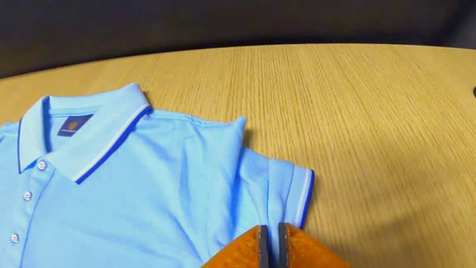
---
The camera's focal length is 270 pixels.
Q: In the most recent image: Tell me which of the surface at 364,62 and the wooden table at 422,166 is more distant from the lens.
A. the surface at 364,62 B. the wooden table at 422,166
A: A.
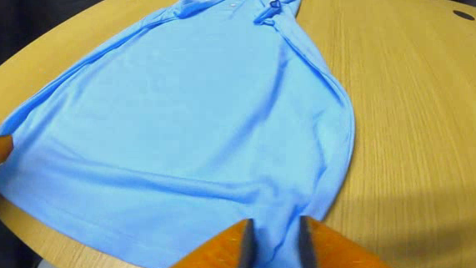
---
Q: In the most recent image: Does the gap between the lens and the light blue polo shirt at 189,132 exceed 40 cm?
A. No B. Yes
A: A.
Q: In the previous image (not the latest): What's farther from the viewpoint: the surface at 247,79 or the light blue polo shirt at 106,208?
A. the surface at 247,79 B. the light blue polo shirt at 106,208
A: A.
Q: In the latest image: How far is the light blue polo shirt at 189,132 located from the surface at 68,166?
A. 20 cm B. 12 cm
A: B.
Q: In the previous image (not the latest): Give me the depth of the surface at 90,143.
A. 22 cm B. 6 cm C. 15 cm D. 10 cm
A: A.
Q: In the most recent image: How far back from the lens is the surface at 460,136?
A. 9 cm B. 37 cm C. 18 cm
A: C.
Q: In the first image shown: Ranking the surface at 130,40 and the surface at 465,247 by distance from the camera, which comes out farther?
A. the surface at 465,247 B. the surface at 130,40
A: B.
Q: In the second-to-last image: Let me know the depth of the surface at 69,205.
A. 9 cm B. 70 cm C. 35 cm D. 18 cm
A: D.
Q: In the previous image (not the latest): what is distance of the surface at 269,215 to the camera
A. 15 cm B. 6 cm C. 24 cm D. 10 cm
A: A.
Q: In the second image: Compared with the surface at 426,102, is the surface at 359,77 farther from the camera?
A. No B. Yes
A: B.
